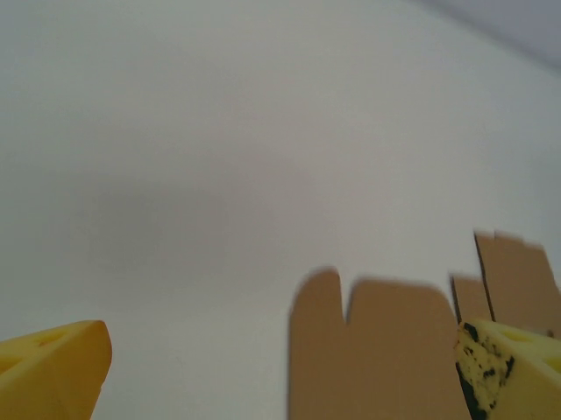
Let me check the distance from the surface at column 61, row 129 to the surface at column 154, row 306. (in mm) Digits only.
116
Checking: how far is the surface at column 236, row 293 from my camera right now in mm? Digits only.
204
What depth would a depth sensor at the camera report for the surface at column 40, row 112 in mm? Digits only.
196
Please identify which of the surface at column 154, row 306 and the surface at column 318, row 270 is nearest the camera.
surface at column 154, row 306
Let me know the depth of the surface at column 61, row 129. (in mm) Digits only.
198
